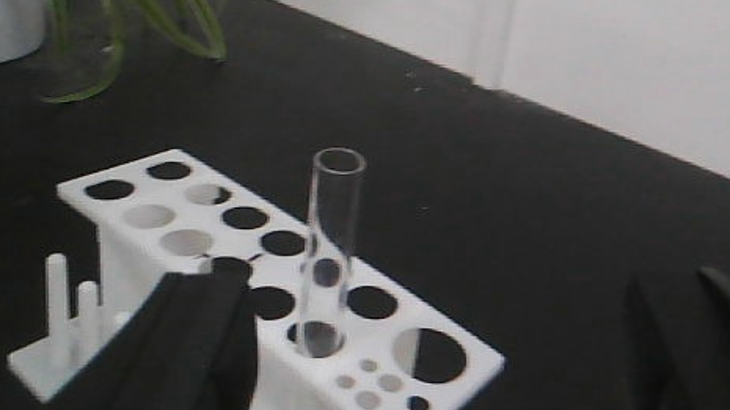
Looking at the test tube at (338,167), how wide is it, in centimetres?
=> 1.6 centimetres
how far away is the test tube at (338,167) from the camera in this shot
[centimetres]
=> 28.7 centimetres
